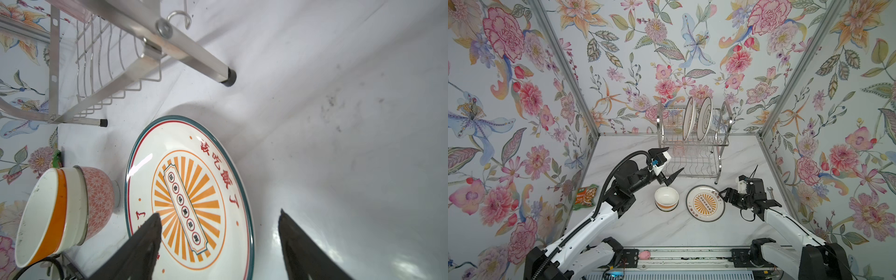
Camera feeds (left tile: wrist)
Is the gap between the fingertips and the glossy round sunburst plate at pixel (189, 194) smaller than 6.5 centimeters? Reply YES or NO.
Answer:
NO
